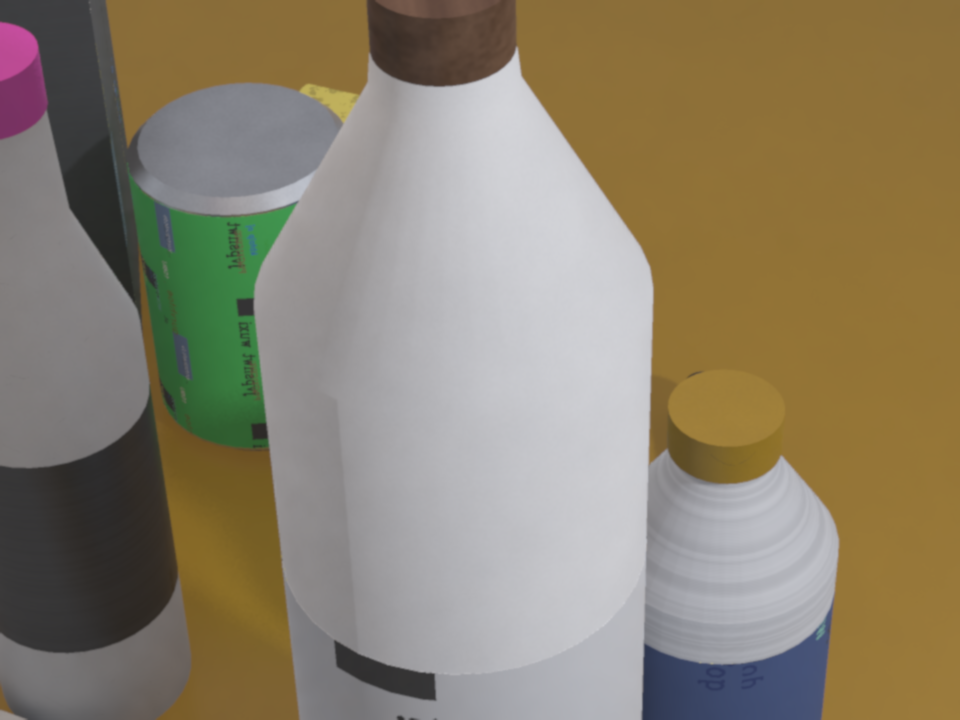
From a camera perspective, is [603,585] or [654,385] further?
[654,385]

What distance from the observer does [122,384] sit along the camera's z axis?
0.653 m

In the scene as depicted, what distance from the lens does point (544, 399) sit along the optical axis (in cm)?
48.9

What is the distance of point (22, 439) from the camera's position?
25.41 inches

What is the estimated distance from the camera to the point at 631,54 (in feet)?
3.327

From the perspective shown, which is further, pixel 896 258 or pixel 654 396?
pixel 896 258

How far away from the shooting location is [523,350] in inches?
19.13

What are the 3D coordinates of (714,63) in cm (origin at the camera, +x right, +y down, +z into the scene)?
(10.0, -12.7, 100.7)

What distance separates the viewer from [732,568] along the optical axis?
2.000ft

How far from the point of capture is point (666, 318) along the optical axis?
0.877 metres

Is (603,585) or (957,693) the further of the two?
(957,693)

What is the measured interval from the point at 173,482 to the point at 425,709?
0.288 m

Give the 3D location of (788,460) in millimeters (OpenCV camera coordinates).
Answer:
(107, 35, 816)

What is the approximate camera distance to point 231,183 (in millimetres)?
761

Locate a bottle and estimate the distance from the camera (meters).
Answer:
[734,563], 0.609 meters

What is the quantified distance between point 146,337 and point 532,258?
1.360 feet

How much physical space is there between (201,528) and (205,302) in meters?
0.078

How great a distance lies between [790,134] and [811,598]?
38.2 cm
